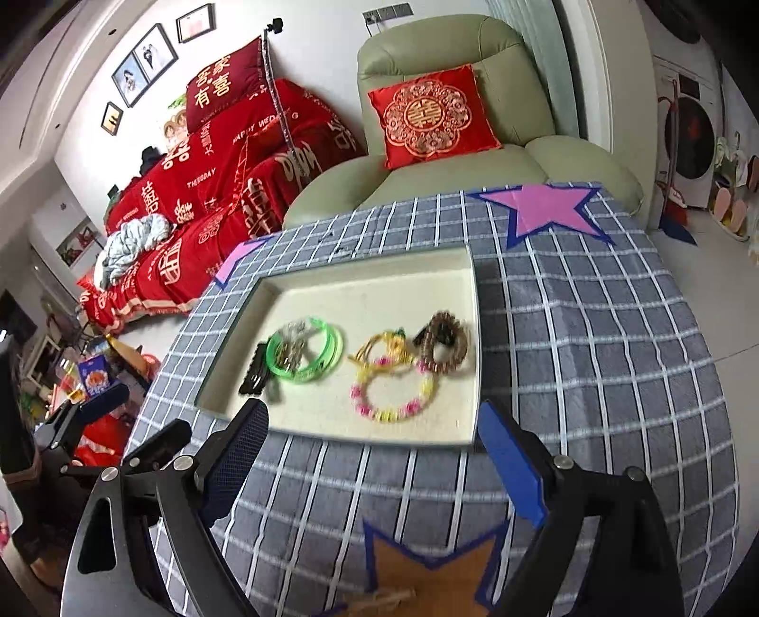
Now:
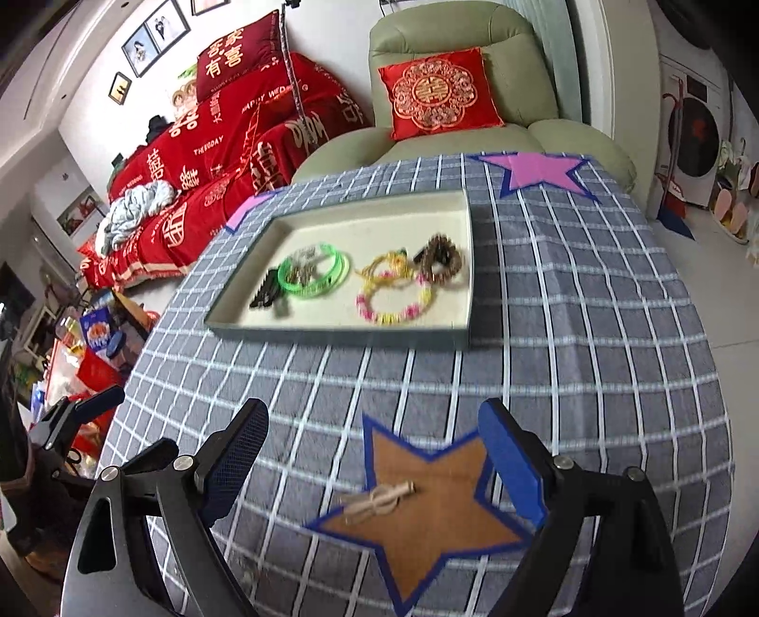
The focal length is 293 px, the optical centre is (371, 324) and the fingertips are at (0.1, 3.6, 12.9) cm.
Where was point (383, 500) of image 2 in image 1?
[385, 601]
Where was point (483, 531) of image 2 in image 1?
out of view
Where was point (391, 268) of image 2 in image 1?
[388, 353]
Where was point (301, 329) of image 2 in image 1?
[295, 425]
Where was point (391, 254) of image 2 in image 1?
[388, 334]
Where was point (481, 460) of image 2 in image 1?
[483, 566]
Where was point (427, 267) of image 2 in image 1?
[429, 353]
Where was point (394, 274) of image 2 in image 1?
[392, 360]
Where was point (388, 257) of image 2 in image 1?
[385, 338]
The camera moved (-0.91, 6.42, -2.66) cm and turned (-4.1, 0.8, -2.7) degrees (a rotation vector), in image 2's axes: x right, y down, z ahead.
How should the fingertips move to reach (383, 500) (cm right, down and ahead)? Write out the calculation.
Match in image 1: (385, 601)
Lens distortion: too large to triangulate
Estimated depth ≈ 17.6 cm
Right of the camera ≈ 0.8 cm
Down from the camera ≈ 12.2 cm
Offset = (right, down, depth) - fingertips = (0.8, 12.2, 17.6) - (0.1, 3.6, 12.9) = (0.7, 8.6, 4.7) cm
If I closed now, would that point be between the fingertips? no
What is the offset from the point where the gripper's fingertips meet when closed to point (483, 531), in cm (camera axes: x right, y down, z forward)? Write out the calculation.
Match in image 1: out of view, so can't triangulate
Estimated depth ≈ 14.4 cm
Right of the camera ≈ 7.2 cm
Down from the camera ≈ 13.5 cm
Offset = (right, down, depth) - fingertips = (7.2, 13.5, 14.4) - (0.1, 3.6, 12.9) = (7.1, 9.9, 1.5) cm
If I closed now, would that point be between the fingertips? no
